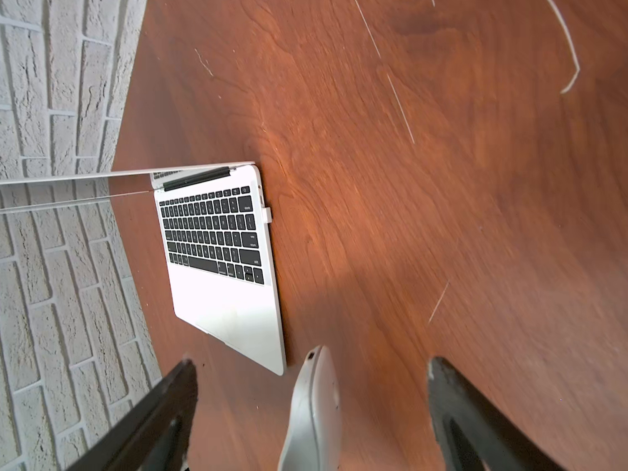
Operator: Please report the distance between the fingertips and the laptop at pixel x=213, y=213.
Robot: 30.8 cm.
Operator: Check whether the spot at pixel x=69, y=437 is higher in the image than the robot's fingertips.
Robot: No.
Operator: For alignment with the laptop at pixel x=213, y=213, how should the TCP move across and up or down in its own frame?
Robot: Left 13.7 cm, down 7.2 cm.
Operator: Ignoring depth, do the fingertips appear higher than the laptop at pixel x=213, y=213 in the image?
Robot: No.
